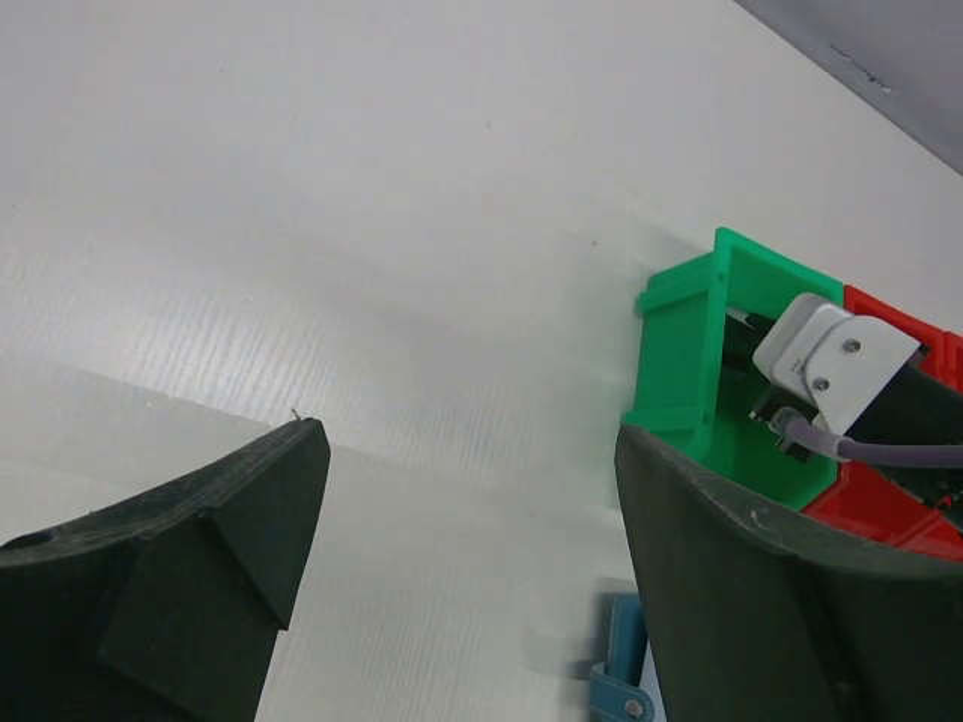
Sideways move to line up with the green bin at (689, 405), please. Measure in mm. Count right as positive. 125
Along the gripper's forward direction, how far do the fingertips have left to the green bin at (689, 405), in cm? 12.5
